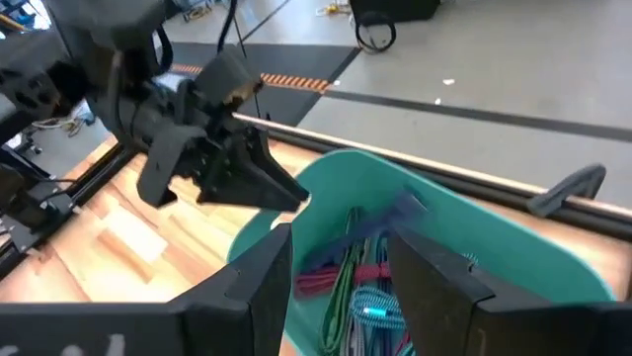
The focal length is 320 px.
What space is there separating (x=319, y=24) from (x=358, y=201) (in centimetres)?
299.2

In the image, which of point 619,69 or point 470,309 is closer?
point 470,309

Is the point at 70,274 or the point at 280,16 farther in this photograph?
the point at 280,16

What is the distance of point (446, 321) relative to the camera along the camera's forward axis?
0.071 metres

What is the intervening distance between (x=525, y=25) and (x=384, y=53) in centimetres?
89.5

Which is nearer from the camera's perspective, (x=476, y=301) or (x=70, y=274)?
(x=476, y=301)

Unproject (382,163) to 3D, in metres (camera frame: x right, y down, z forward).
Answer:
(0.071, -0.018, 0.327)

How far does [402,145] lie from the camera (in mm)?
1703

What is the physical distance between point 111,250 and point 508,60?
7.102 feet

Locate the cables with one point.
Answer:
(367,272)

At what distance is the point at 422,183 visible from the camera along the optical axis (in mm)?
296

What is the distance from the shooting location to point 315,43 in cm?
277.8

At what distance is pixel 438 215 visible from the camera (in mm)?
303

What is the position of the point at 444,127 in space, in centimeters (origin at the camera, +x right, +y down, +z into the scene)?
(69.9, -28.6, 169.9)

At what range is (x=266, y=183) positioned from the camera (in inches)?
10.62

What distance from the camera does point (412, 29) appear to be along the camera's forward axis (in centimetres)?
241.2

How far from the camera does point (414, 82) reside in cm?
200.9

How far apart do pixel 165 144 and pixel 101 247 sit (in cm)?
49.2
